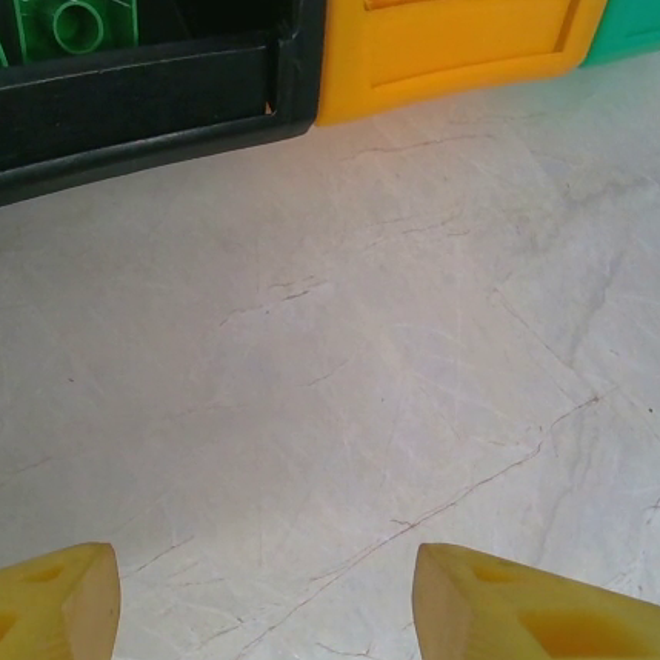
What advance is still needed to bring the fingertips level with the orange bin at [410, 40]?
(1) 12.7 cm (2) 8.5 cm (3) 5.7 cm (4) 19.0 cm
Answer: 1
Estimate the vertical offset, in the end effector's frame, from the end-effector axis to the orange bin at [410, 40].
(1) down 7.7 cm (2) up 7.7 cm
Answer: 2
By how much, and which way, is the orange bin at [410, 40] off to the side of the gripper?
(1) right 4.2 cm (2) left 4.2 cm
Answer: 1
